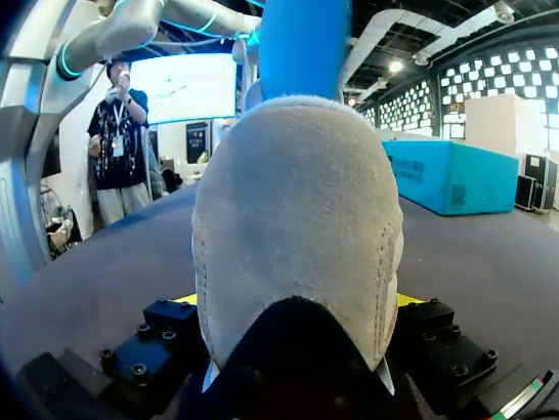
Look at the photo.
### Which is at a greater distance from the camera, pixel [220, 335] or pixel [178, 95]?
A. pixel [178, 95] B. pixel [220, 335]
A.

